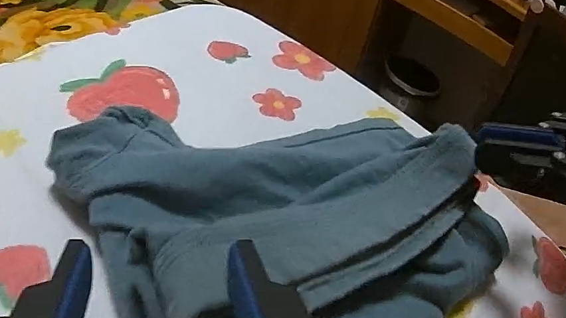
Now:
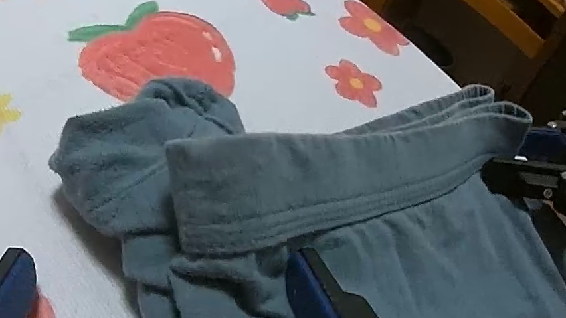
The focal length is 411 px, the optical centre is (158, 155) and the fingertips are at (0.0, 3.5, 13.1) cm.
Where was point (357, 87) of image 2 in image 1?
[279, 107]
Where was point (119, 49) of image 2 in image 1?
[95, 96]
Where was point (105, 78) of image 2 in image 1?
[85, 115]
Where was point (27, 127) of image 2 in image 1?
[31, 148]
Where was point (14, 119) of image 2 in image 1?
[22, 144]
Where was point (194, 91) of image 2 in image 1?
[137, 113]
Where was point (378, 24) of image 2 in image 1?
[308, 57]
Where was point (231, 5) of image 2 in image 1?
[181, 57]
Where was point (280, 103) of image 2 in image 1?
[211, 124]
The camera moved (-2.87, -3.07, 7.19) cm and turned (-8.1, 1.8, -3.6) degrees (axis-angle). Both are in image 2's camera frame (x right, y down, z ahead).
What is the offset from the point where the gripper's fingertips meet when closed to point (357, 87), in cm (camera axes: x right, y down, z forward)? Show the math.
In image 1: (279, 107)
Lens distortion: too large to triangulate
Depth by eye ≈ 20.3 cm
Right of the camera ≈ 10.9 cm
Down from the camera ≈ -3.7 cm
From the fingertips = (right, down, depth) - fingertips = (10.9, -3.7, 20.3) - (0.0, 3.5, 13.1) = (10.9, -7.2, 7.2) cm
Between the fingers? no
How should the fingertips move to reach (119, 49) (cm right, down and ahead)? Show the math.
In image 1: (95, 96)
Lens distortion: small
Without the rotation = (95, 96) rotated by (8.1, -1.8, 3.6) degrees = (85, 30)
Shift in x = 85 - 119 = -34 px
Pixels from centre = 85 - 158 = -73 px
Depth = (focal length · move right - pixels from centre · move ahead) / shift = (411 · (-2.87) - (-73) · 7.19) / (-34) = (-1179.57 - (-524.87)) / (-34) = -654.7 / (-34) = 19.3 cm
Right of the camera = (x - centre x) · depth / focal length = (119 - 158) · 19.3 / 411 = -1.8 cm
Down from the camera = (y - centre y) · depth / focal length = (49 - 155) · 19.3 / 411 = -5.0 cm
From the fingertips = (right, down, depth) - fingertips = (-1.8, -5.0, 19.3) - (0.0, 3.5, 13.1) = (-1.8, -8.5, 6.2) cm
Between the fingers? no
